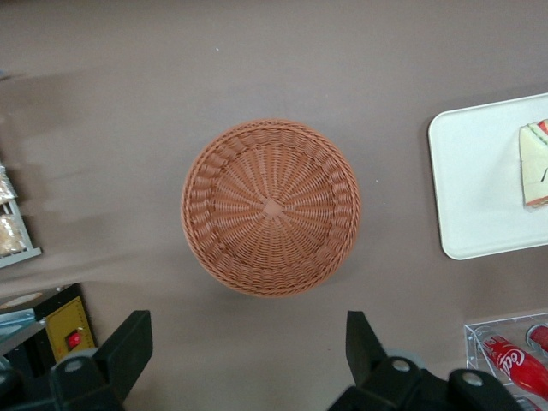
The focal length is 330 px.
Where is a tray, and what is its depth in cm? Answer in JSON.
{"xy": [475, 180], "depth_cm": 58.5}
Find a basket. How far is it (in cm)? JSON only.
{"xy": [271, 207], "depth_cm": 58.6}
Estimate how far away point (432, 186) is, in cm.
58.8
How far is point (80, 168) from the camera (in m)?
0.586
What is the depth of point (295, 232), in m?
0.588
